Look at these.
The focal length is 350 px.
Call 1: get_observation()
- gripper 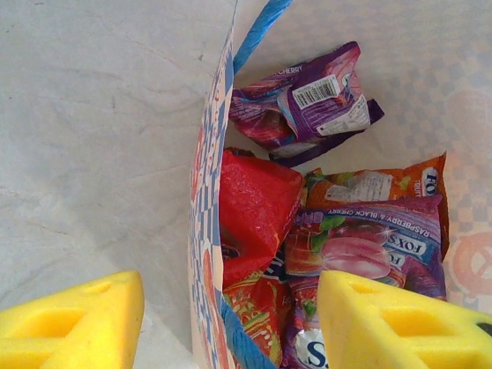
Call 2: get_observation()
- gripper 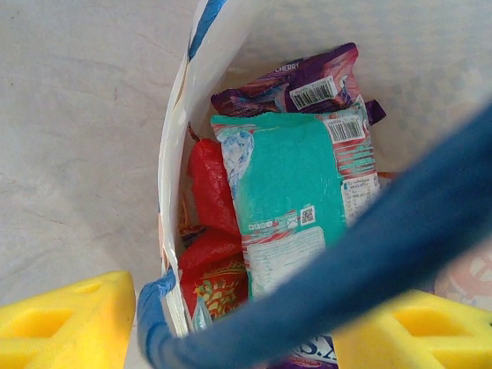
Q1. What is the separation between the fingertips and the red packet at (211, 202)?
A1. It's 14.7 centimeters.

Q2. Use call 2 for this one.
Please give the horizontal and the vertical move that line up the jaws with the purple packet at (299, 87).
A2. 5.8 centimeters to the right and 0.2 centimeters up, then it's aligned.

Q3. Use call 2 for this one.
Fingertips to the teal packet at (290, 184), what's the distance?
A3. I'd put it at 14.3 centimeters.

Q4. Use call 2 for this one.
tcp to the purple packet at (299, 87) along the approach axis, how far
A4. Roughly 20.8 centimeters ahead of the tips.

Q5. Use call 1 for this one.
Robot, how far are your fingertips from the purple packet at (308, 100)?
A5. Something like 21.4 centimeters.

